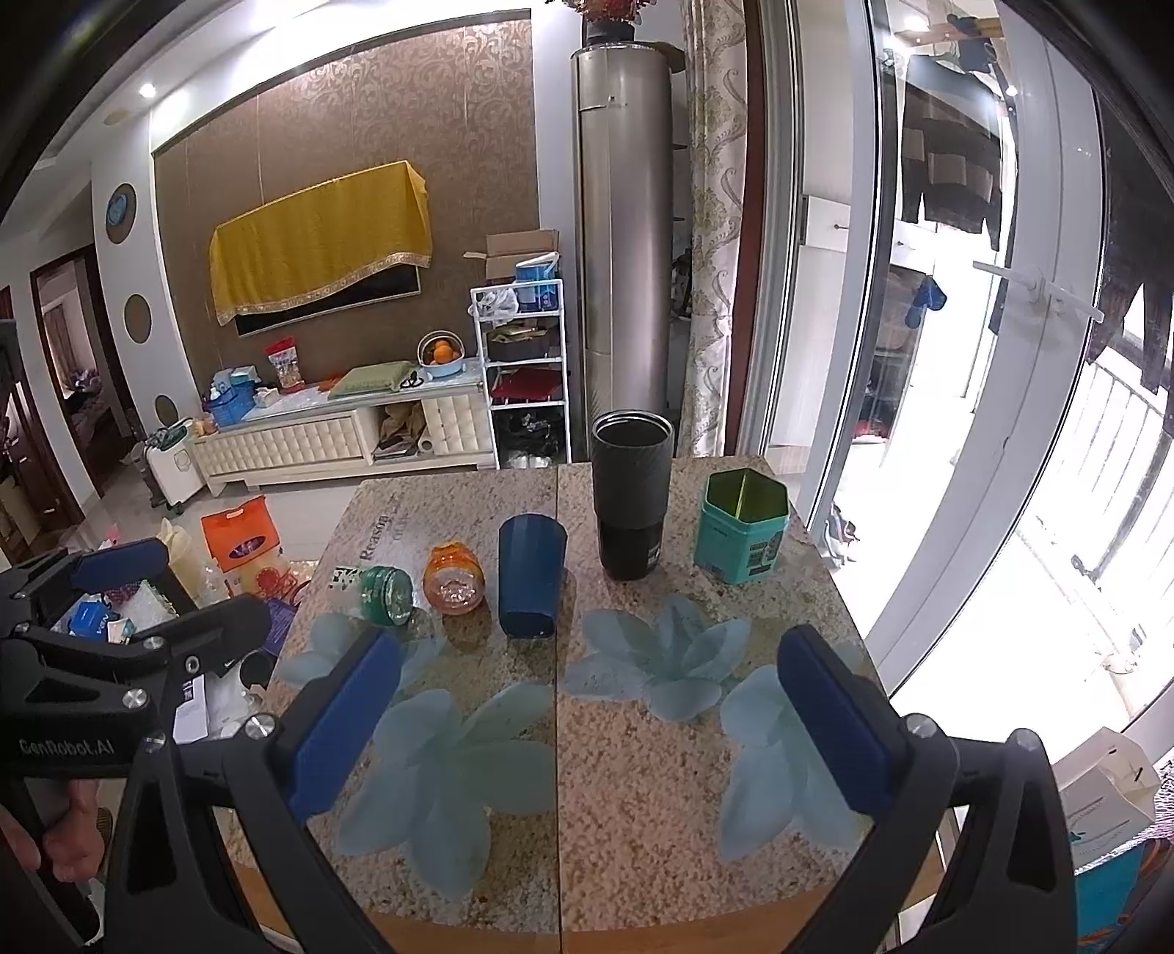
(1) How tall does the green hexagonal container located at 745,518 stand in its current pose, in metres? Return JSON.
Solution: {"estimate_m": 0.087}
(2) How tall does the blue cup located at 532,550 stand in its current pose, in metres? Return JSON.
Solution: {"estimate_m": 0.070}
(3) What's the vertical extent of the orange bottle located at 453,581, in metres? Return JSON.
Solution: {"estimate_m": 0.063}
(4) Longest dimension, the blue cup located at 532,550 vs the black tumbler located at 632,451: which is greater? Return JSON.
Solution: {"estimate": "black tumbler"}
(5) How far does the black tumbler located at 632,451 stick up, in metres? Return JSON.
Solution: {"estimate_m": 0.175}
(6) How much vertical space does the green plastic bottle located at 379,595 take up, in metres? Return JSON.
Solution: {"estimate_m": 0.063}
